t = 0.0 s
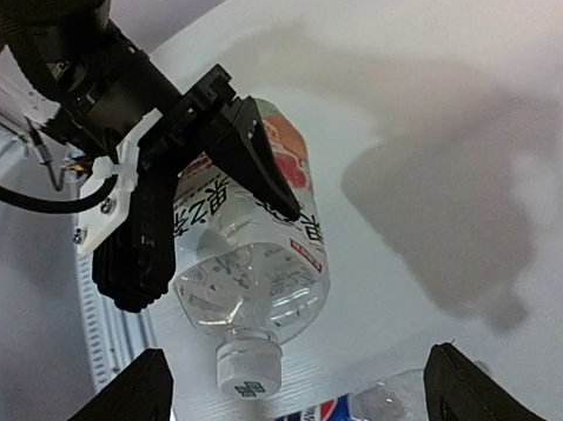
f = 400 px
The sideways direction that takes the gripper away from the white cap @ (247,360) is right.
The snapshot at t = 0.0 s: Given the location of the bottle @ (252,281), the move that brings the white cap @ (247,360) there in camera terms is 0.0cm right, 3.1cm up and 2.7cm forward.
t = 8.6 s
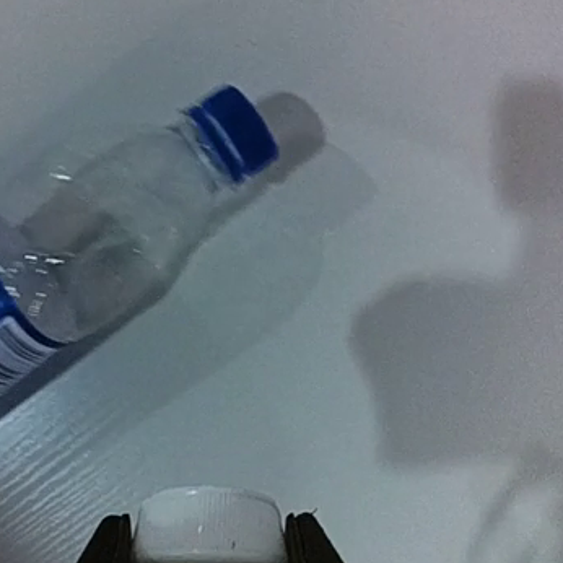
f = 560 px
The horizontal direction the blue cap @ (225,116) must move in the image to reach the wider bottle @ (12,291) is left.
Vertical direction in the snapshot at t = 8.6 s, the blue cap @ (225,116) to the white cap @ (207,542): down.
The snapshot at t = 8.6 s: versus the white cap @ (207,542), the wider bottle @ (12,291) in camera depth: farther
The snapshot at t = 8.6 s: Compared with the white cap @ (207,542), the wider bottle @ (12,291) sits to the left in the photo.
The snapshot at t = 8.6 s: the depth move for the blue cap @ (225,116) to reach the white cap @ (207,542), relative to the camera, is closer
